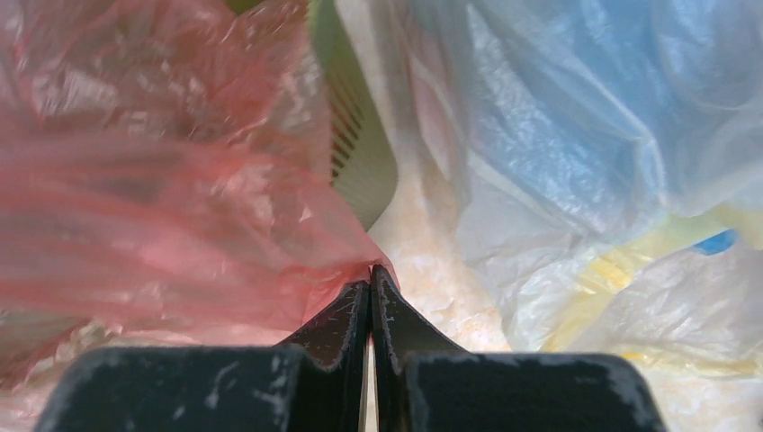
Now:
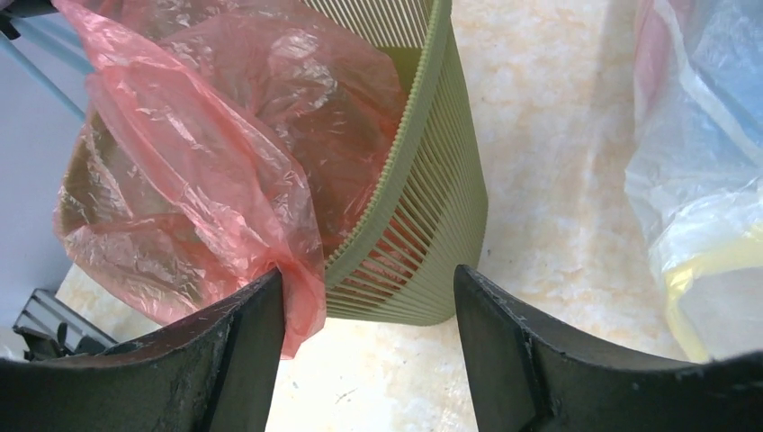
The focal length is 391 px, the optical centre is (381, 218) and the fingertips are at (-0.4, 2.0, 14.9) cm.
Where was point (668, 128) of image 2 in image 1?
[479, 204]
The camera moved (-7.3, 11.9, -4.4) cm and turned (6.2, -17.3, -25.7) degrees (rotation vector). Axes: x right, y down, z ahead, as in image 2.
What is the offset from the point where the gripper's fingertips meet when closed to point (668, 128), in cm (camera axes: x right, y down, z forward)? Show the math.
Same point in image 1: (479, 204)
Lens distortion: small
Corrected for the turn = (479, 204) rotated by (-6.2, 17.3, 25.7) degrees = (602, 325)
Parallax in y = 325 - 128 = 197 px
Pixels from centre = 325 - 218 = 107 px
Depth = (focal length * move down - pixels from centre * move ahead) / parallax = (391 * 11.9 - 107 * (-4.4)) / 197 = (4652.9 - (-470.8)) / 197 = 5123.7 / 197 = 26.0 cm
Right of the camera ~ 19.4 cm
Down from the camera ~ -6.1 cm
Offset = (right, down, depth) - fingertips = (19.4, -6.1, 26.0) - (-0.4, 2.0, 14.9) = (19.8, -8.1, 11.1) cm
Would the fingertips close on that exact spot? no
